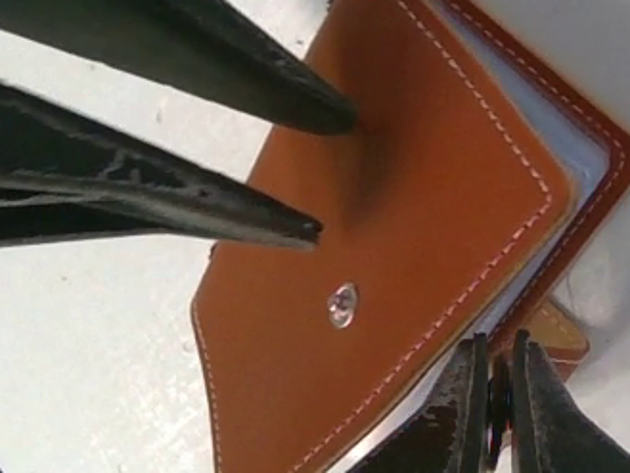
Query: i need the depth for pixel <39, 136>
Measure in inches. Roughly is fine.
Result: Approximately 5 in.
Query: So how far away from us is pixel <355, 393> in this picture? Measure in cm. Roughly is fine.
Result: Approximately 15 cm.
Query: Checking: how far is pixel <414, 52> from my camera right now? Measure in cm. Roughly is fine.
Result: Approximately 15 cm.
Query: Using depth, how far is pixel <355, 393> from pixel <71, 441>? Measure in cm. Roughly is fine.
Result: Approximately 19 cm.
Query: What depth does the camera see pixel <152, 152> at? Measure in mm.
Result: Approximately 134 mm.
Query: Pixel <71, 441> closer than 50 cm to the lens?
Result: Yes.
